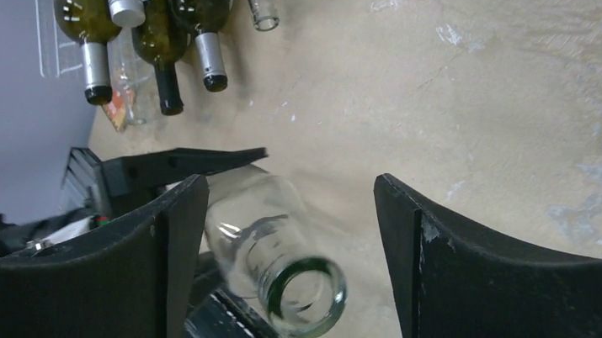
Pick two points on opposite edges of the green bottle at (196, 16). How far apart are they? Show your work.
Physical size ≈ 6.6 cm
Edges: (176, 19), (228, 13)
Apparent size = √((228 − 176)² + (19 − 13)²) = 52 px
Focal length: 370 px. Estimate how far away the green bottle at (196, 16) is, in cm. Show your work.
Depth = focal length × physical size ÷ apparent size = 370 × 6.6 ÷ 52 = 47.0 cm
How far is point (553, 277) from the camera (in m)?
0.048
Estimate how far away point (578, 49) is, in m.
0.262
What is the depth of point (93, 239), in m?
0.083
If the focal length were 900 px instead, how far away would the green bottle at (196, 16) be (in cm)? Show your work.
Depth = focal length × physical size ÷ apparent size = 900 × 6.6 ÷ 52 = 114.2 cm
